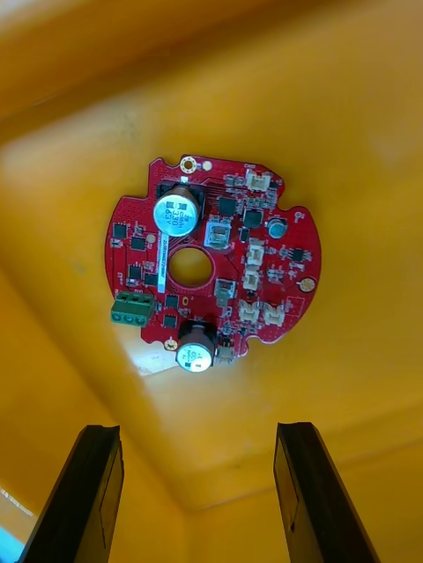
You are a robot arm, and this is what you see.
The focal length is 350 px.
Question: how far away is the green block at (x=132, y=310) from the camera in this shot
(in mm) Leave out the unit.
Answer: 145

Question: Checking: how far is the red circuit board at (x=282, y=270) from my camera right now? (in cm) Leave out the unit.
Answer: 14

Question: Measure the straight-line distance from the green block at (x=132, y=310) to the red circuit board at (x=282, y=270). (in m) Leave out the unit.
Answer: 0.06

